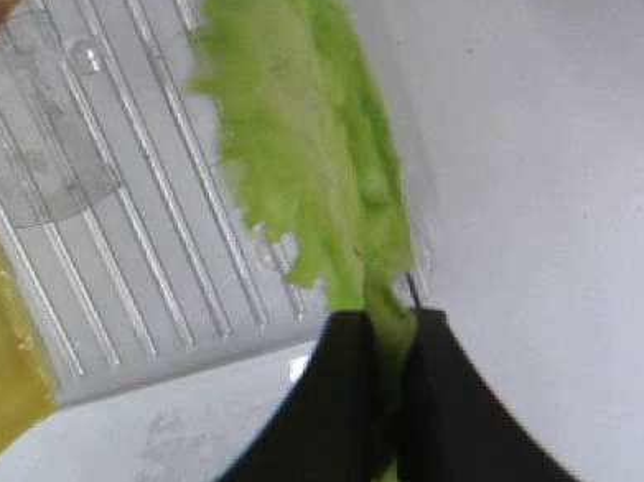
the spot at pixel (415,74) z distance from camera: 201 mm
the spot at pixel (182,166) z distance from camera: 215 mm
the spot at pixel (564,270) z distance from camera: 223 mm
